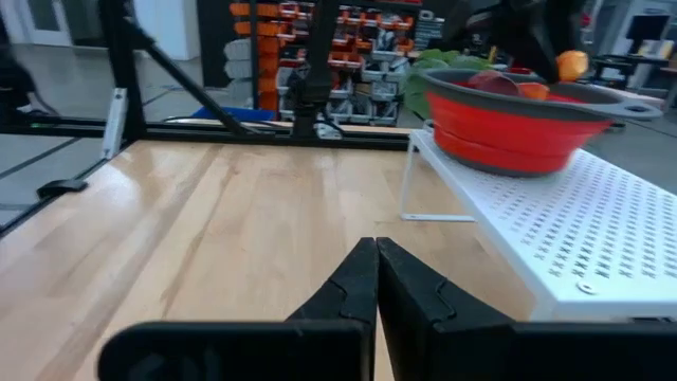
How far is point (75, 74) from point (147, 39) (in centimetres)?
463.3

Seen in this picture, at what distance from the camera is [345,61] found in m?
2.307

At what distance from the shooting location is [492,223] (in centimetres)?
25.6

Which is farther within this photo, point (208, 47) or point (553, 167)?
point (208, 47)

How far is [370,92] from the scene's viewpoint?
238.0 cm

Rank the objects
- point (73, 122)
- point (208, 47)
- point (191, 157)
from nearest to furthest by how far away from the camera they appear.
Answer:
point (191, 157) < point (73, 122) < point (208, 47)

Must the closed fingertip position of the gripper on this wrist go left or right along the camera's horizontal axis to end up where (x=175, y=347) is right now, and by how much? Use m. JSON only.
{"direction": "left", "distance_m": 0.028}

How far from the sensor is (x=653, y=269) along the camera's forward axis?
218 mm

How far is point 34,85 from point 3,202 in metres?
1.872

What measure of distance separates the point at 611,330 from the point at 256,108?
9.830 feet

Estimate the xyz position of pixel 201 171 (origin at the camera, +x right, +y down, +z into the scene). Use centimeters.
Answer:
(-25.0, -3.7, 61.4)

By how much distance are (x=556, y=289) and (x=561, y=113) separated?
0.154 meters

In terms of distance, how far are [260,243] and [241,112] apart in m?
2.376

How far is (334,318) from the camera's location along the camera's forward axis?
0.059m

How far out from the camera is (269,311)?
34.0 cm

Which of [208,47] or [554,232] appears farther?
[208,47]

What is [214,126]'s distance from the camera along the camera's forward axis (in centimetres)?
78.2

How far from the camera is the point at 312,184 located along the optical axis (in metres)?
0.605

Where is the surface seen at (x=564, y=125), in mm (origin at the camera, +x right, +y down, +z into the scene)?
(187, -56, 284)

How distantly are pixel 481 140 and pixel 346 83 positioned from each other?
85.79 inches

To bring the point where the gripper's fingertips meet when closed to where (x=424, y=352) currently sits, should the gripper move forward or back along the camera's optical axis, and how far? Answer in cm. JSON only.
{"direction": "back", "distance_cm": 4.9}

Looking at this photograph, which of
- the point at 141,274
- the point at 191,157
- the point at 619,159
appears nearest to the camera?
the point at 141,274

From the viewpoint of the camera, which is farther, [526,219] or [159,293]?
[159,293]

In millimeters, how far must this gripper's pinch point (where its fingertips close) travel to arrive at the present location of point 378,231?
382

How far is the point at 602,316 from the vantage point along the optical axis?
192 millimetres

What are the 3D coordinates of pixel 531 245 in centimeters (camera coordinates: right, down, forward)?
(13.1, 3.6, 23.3)

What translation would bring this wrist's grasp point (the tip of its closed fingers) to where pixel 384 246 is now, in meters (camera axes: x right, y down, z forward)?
(0.002, -0.003, -0.011)
